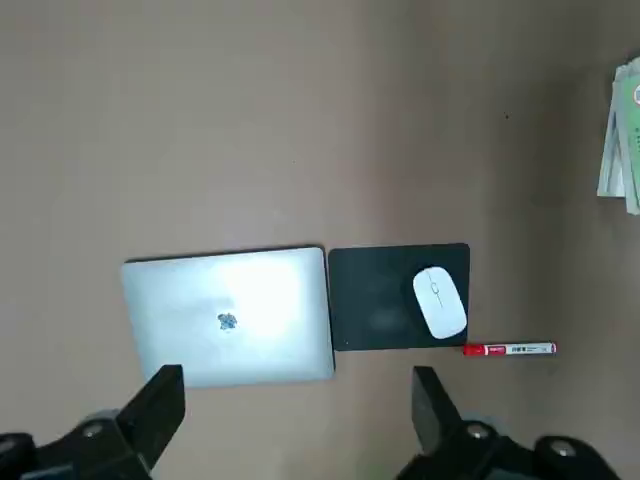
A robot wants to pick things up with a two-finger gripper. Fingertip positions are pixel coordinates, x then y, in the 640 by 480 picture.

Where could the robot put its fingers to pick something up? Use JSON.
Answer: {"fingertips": [[413, 310], [462, 290]]}

